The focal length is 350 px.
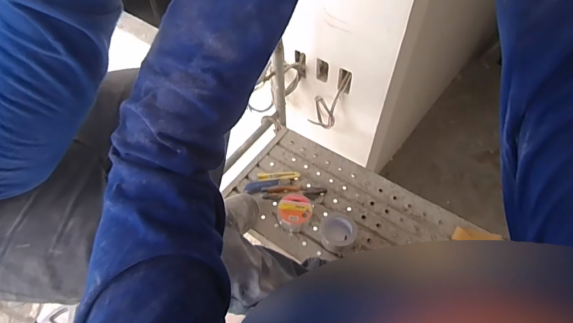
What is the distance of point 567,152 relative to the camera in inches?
10.00

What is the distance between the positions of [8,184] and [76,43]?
15.7 centimetres

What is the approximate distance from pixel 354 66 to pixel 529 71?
3.191ft

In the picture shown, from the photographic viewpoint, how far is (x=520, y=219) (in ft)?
0.988

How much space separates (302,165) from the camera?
1.201 m

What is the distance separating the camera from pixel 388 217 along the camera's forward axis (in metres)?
1.065

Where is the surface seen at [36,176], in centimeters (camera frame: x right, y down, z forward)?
(-23.2, 1.4, 31.7)

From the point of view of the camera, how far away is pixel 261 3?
0.731 ft

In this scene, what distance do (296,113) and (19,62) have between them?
137.5cm

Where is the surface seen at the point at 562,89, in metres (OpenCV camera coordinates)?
(0.219, -0.057, 0.275)

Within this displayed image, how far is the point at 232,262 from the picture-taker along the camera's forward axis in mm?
504

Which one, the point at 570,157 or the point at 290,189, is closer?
the point at 570,157

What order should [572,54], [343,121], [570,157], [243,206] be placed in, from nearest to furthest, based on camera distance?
[570,157]
[572,54]
[243,206]
[343,121]

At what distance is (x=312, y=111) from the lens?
1.509 metres

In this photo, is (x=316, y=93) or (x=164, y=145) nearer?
(x=164, y=145)

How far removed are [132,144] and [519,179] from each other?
0.320m

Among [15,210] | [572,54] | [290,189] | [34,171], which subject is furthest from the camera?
[290,189]

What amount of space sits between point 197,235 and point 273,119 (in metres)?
1.113

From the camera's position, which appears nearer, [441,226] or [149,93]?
[149,93]

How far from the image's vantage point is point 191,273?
22.4 cm

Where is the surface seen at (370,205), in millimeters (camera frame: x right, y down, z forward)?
(264, 140, 1092)

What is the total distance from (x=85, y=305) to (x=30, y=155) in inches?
5.42

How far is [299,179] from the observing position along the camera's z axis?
1.153 metres
